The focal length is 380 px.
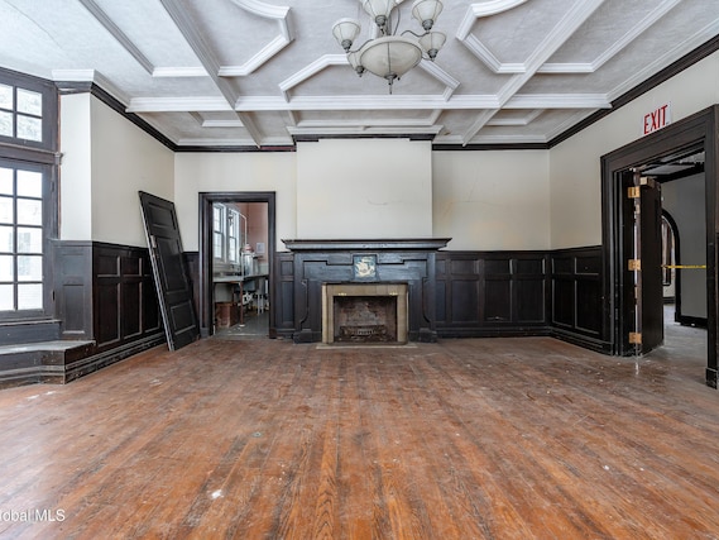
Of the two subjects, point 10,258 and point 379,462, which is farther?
point 10,258

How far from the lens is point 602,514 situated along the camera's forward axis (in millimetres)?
1576

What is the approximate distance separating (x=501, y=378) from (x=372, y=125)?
361 cm

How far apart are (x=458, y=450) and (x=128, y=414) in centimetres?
222

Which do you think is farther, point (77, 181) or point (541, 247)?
point (541, 247)

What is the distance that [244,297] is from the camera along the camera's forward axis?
8.85m

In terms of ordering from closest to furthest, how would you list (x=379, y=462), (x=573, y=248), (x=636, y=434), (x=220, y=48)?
(x=379, y=462) < (x=636, y=434) < (x=220, y=48) < (x=573, y=248)

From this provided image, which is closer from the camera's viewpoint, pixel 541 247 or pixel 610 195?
pixel 610 195

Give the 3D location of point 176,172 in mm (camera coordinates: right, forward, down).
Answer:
(-2850, 5686, -1509)

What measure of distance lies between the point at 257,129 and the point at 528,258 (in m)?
4.47

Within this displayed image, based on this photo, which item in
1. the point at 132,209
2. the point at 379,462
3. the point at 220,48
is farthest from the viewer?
the point at 132,209

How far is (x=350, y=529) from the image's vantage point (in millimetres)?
1434

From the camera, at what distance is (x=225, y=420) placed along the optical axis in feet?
8.13

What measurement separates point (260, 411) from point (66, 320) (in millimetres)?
2555

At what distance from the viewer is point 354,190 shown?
5.48m

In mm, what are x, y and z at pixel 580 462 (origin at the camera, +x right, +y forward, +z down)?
(1137, 2003, 993)

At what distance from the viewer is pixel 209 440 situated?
85.4 inches

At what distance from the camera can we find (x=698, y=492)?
175cm

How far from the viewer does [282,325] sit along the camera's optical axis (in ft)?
18.5

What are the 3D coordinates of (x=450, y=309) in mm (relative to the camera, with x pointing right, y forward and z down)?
(1365, 5781, 594)

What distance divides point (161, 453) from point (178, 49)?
3310 millimetres

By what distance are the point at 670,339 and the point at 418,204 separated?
4096 millimetres

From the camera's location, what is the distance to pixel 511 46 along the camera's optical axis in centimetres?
354
